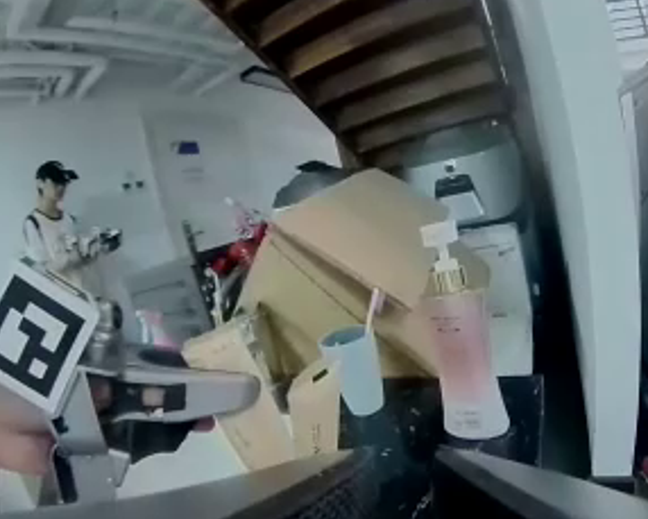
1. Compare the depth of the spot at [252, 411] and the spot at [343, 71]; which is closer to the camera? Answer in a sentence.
The nearer to the camera, of the spot at [252, 411] and the spot at [343, 71], is the spot at [252, 411].
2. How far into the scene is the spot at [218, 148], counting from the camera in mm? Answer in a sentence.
The camera is separated from the spot at [218, 148] by 3248 mm.
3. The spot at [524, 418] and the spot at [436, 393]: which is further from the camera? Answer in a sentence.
Given the spot at [524, 418] and the spot at [436, 393], the farther one from the lens is the spot at [436, 393].
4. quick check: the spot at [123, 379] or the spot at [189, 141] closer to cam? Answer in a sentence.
The nearer to the camera, of the spot at [123, 379] and the spot at [189, 141], is the spot at [123, 379].
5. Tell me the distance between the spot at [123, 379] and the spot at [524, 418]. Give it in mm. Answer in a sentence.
The Euclidean distance from the spot at [123, 379] to the spot at [524, 418] measures 422 mm.
